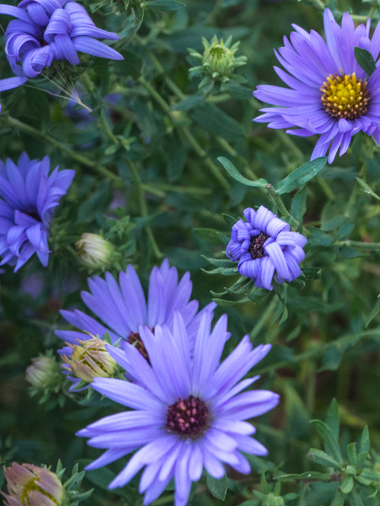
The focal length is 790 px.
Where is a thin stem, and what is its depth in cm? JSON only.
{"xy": [144, 207], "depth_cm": 14.0}
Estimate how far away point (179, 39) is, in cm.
14.5
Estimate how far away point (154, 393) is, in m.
0.111
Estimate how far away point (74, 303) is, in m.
0.142
